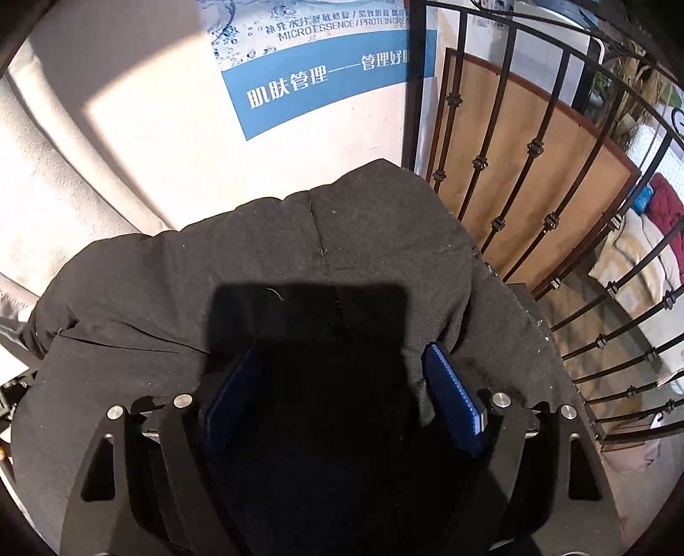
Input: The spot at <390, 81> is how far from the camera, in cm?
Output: 51.4 cm
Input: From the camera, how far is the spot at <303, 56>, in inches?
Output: 14.3 in
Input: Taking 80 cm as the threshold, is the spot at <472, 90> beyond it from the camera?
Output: No
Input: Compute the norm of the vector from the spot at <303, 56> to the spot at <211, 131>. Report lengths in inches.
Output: 8.9 in
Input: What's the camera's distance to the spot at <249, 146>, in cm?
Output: 46.1 cm
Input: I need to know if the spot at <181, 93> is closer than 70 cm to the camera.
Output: Yes
